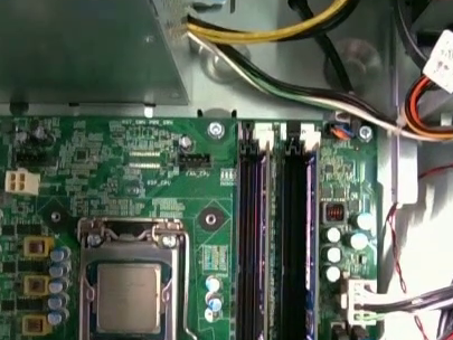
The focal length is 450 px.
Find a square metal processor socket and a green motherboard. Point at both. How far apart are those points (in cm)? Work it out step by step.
Square metal processor socket: at (128, 293), depth ≈ 20.7 cm
Green motherboard: at (60, 257), depth ≈ 20.6 cm
Difference in the image plane ≈ 3.5 cm
Depth difference = 20.7 - 20.6 = 0.1 cm
Total distance = √(difference in the image plane² + depth difference²) = √(3.5² + 0.1²) = 3.5 cm
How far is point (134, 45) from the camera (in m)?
0.16
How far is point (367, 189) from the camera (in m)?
0.21
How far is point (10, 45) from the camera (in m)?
0.16
